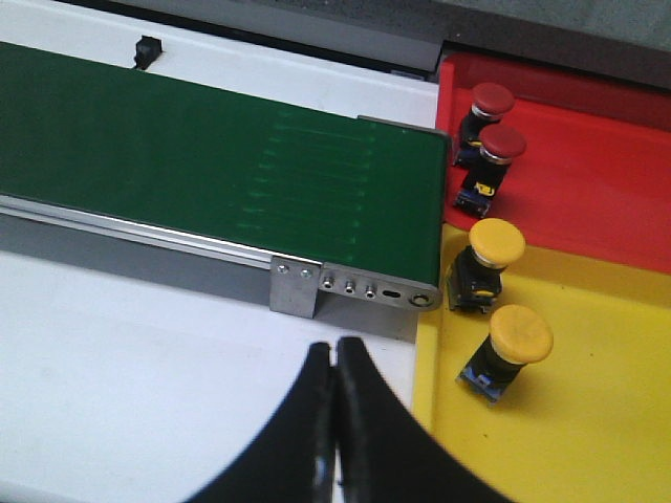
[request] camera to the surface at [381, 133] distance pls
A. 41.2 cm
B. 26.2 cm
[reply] A
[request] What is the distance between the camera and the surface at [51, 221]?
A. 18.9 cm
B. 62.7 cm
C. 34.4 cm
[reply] C
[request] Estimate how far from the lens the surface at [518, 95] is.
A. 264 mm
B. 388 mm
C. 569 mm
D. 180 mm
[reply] C
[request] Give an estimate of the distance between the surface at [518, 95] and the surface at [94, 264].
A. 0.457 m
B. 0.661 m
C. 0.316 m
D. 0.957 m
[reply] A
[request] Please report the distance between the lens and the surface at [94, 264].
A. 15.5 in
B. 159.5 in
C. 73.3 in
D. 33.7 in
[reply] A
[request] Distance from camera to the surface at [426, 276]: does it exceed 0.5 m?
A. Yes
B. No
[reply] B
